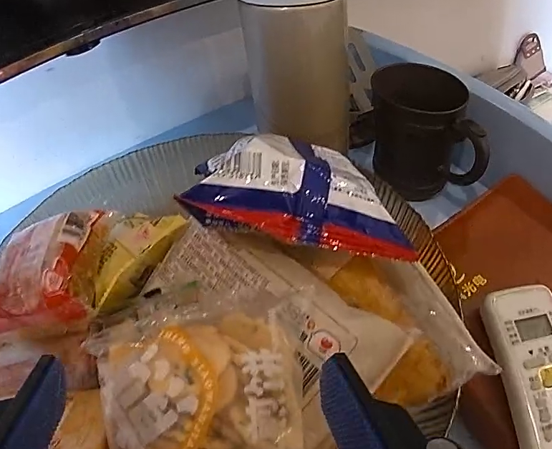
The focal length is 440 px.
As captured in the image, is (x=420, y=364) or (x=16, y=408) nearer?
(x=16, y=408)

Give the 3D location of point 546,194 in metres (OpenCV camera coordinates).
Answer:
(0.212, -0.025, 0.295)

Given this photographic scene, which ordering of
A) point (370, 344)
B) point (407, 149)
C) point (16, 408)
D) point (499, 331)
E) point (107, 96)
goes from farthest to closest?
point (107, 96) → point (407, 149) → point (499, 331) → point (370, 344) → point (16, 408)

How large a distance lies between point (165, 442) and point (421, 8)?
0.60 metres

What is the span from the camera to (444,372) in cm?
15.2

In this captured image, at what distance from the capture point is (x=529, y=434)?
0.17 metres

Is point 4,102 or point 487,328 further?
point 4,102

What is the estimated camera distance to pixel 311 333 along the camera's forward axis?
0.15 meters

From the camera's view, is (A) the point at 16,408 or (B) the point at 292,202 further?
(B) the point at 292,202

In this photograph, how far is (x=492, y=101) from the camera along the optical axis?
0.30 meters

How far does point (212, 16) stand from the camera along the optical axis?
1.242ft

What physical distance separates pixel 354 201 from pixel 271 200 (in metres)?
0.03

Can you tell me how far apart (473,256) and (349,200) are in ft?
0.50

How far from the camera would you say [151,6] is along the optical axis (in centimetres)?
24.7

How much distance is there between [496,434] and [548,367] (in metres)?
0.04

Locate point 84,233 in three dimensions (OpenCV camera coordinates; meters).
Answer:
(-0.086, 0.004, 0.187)

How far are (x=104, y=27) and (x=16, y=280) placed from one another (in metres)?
0.16

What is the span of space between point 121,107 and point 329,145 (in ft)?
0.69

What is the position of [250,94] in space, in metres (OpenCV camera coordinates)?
(-0.024, -0.140, 0.460)

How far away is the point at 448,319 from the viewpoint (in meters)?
0.16

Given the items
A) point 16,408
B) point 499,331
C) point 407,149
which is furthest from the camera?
point 407,149

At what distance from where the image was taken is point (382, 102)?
0.934 ft

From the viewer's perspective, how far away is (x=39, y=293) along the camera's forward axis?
6.72 inches
